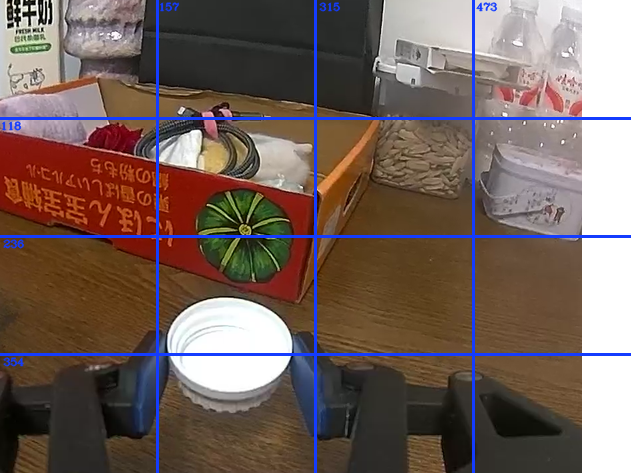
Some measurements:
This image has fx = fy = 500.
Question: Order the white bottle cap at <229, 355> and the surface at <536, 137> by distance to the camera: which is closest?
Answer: The white bottle cap at <229, 355>

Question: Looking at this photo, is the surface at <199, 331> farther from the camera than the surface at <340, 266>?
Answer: No

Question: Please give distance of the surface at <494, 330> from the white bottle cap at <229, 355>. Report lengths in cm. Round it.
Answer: 21 cm

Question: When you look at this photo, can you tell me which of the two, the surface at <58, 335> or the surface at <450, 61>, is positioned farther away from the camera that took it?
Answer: The surface at <450, 61>

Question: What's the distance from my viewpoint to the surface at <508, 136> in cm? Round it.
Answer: 48 cm

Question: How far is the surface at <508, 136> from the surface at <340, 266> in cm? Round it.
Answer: 28 cm

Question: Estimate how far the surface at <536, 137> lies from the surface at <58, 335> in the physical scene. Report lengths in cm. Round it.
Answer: 49 cm

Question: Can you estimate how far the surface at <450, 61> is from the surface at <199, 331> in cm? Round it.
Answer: 35 cm

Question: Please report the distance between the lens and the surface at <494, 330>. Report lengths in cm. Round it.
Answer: 29 cm

